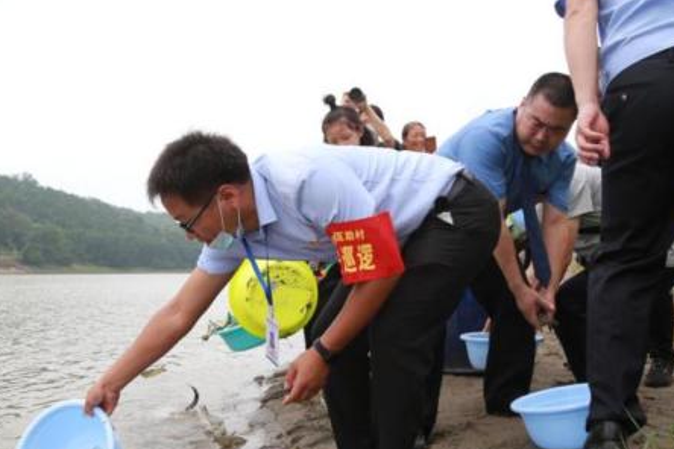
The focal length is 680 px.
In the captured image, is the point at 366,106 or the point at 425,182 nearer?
the point at 425,182

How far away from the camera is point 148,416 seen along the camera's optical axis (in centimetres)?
537

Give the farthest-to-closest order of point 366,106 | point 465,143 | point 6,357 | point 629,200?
1. point 6,357
2. point 366,106
3. point 465,143
4. point 629,200

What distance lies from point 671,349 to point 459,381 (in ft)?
4.49

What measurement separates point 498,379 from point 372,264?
5.35 ft

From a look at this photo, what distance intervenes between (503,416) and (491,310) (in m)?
0.52

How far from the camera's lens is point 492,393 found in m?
3.41

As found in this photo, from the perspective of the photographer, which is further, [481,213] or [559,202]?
[559,202]

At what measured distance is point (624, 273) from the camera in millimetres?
2122

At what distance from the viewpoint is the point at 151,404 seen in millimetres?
5875

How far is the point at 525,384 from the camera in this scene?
338 centimetres

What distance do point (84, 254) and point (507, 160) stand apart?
247ft

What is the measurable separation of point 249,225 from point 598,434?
1.22m

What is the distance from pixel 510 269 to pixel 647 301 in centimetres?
85

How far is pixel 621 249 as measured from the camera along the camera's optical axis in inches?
83.6

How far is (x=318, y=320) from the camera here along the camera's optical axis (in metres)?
2.50

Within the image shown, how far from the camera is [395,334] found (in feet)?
7.22

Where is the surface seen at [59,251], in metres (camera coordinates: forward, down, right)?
(69.43, 2.77, -29.04)

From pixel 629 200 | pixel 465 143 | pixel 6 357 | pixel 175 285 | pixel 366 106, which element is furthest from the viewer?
pixel 175 285

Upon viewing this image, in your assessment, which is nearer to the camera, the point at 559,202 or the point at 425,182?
the point at 425,182

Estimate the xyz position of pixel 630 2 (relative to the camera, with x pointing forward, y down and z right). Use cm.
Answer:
(217, -68, 89)

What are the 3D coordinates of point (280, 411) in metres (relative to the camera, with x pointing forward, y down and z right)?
(4.99, 1.38, -0.42)

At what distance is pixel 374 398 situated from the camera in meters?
2.26
